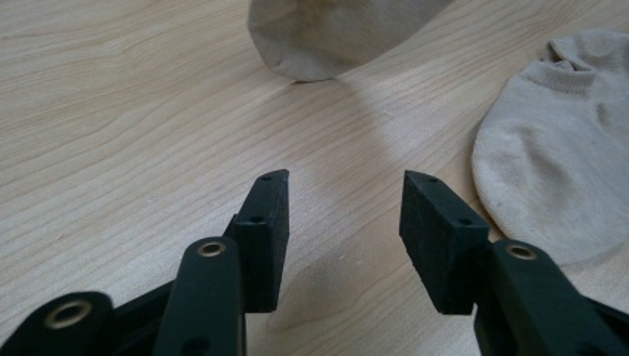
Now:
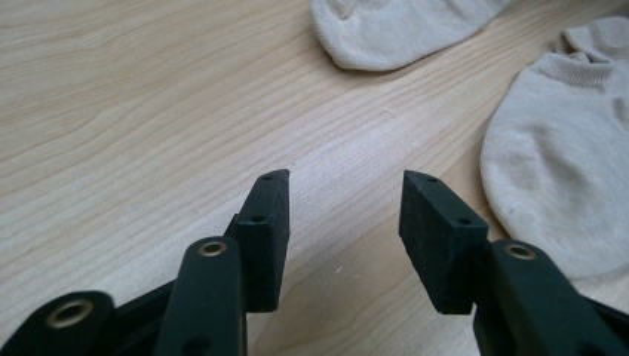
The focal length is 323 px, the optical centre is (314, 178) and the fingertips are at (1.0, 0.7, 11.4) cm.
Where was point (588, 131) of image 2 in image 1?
[570, 132]
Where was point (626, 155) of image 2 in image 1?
[605, 154]
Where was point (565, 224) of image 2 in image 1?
[549, 217]
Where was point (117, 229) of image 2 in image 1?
[140, 219]
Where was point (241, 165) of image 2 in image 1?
[252, 162]
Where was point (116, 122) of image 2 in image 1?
[136, 122]
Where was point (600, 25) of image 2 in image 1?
[583, 36]
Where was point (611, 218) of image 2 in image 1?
[591, 211]
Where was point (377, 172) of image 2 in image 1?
[377, 170]
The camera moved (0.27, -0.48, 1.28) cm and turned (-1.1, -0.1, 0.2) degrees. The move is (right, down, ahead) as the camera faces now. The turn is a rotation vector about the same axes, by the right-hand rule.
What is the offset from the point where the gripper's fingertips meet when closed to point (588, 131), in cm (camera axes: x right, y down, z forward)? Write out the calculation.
Match in image 1: (570, 132)
Lens distortion: small
With the camera's turn undone = (570, 132) rotated by (1.1, 0.1, -0.2) degrees = (572, 125)
Disparity in x = 572 − 588 = -16 px
Pixels from centre = 572 − 314 = 258 px
Depth = (focal length × move right − pixels from centre × move ahead) ÷ disparity = (323 × 0.27 − 258 × 1.28) ÷ (-16) = (87.21 − 330.24) ÷ (-16) = -243.03 ÷ (-16) = 15.2 cm
Right of the camera = (x − centre x) × depth ÷ focal length = (588 − 314) × 15.2 ÷ 323 = 12.9 cm
Down from the camera = (y − centre y) × depth ÷ focal length = (131 − 178) × 15.2 ÷ 323 = -2.2 cm
From the fingertips = (right, down, depth) − fingertips = (12.9, -2.2, 15.2) − (1.0, 0.7, 11.4) = (11.9, -2.9, 3.8) cm
Is that point where the fingertips would close? no
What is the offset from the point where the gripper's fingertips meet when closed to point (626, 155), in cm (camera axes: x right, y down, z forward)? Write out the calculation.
Match in image 1: (605, 154)
Lens distortion: small
With the camera's turn undone = (605, 154) rotated by (1.1, 0.1, -0.2) degrees = (606, 147)
Disparity in x = 606 − 626 = -20 px
Pixels from centre = 606 − 314 = 292 px
Depth = (focal length × move right − pixels from centre × move ahead) ÷ disparity = (323 × 0.27 − 292 × 1.28) ÷ (-20) = (87.21 − 373.76) ÷ (-20) = -286.55 ÷ (-20) = 14.3 cm
Right of the camera = (x − centre x) × depth ÷ focal length = (626 − 314) × 14.3 ÷ 323 = 13.8 cm
Down from the camera = (y − centre y) × depth ÷ focal length = (155 − 178) × 14.3 ÷ 323 = -1.0 cm
From the fingertips = (right, down, depth) − fingertips = (13.8, -1.0, 14.3) − (1.0, 0.7, 11.4) = (12.8, -1.7, 2.9) cm
Is that point where the fingertips would close? no
